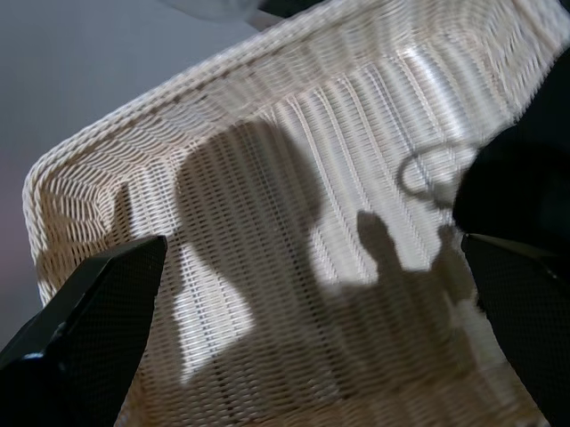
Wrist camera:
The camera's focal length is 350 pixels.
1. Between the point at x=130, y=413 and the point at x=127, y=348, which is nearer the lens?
the point at x=127, y=348
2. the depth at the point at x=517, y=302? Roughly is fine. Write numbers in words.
eight centimetres
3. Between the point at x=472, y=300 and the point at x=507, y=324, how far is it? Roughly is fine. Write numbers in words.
nineteen centimetres
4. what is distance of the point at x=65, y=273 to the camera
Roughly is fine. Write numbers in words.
thirty-one centimetres
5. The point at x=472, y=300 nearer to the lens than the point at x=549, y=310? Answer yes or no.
no
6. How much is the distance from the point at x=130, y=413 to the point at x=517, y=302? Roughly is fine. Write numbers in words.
thirty-three centimetres
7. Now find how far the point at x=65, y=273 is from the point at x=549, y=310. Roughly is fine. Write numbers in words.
thirty-five centimetres
